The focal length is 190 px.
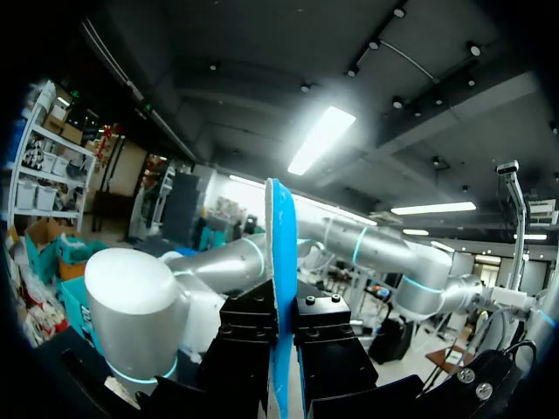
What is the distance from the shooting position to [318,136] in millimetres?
1981

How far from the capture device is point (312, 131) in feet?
6.333

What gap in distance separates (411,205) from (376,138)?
6.622ft

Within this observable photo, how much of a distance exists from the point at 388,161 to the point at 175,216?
308.0 centimetres

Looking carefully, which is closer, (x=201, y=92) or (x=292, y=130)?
(x=201, y=92)

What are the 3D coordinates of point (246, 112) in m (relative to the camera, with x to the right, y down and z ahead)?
(-0.647, -1.742, 2.758)

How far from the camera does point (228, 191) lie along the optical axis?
15.635 ft

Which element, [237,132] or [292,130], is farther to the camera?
[237,132]

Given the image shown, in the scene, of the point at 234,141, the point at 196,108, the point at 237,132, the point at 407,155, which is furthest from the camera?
the point at 234,141

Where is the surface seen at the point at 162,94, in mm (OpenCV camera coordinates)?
(-1972, -1925, 2001)

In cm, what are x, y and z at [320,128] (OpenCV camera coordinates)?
(39.3, -92.8, 182.6)

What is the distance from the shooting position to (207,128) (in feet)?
12.256

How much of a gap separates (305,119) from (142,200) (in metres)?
3.849

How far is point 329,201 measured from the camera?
4781mm

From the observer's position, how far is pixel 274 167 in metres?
4.787

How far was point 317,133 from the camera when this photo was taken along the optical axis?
193.9cm

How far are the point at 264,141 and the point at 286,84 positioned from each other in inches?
66.97

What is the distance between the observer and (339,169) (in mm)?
3417

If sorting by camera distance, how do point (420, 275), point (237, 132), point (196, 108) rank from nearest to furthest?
point (420, 275) < point (196, 108) < point (237, 132)

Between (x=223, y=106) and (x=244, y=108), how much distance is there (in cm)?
47.5

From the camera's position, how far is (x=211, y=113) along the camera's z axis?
3.048 meters

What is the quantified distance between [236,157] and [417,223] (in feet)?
18.846
